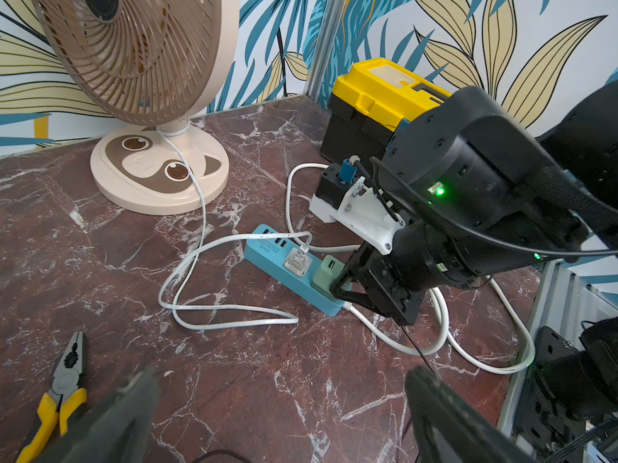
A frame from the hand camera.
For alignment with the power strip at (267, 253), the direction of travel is left.
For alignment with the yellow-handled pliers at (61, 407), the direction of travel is left.
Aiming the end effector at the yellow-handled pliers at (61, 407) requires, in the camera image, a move down.
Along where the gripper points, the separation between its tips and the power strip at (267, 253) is 0.253 meters.
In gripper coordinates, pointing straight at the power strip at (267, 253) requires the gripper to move down.
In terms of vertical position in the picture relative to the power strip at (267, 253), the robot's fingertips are further down.
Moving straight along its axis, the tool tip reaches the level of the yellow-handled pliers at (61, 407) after 0.080 meters.
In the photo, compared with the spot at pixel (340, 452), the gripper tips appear higher.
